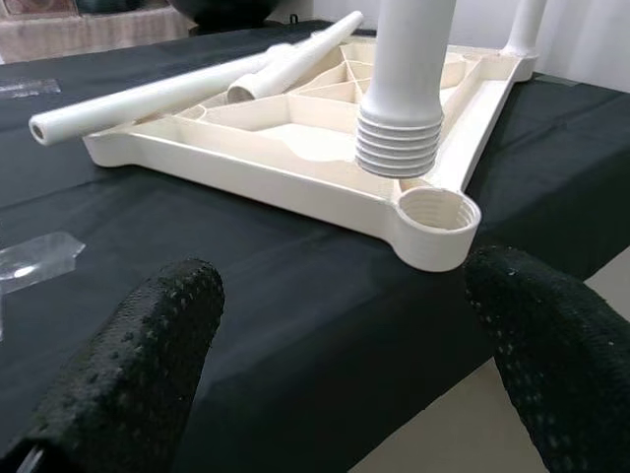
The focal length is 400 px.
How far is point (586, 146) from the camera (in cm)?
38.4
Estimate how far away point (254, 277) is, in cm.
23.8
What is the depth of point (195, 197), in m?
0.311
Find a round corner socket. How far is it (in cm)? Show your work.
Pixel: (437, 211)
Edge pixels: (425, 270), (442, 189)
Apparent span = sqrt((442 - 425)**2 + (270 - 189)**2) = 83 px
Real span ~ 5.0 cm
Distance from the camera = focal length * real span / apparent span = 400 * 5.0 / 83 = 24.1 cm
